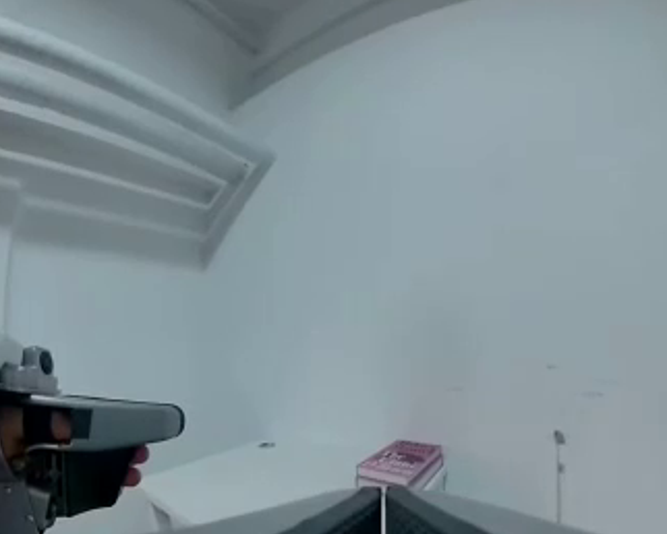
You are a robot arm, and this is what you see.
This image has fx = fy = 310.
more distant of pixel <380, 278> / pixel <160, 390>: pixel <160, 390>
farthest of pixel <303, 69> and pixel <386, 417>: pixel <303, 69>
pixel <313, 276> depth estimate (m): 1.26
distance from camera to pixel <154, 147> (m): 1.40
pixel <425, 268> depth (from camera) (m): 0.99
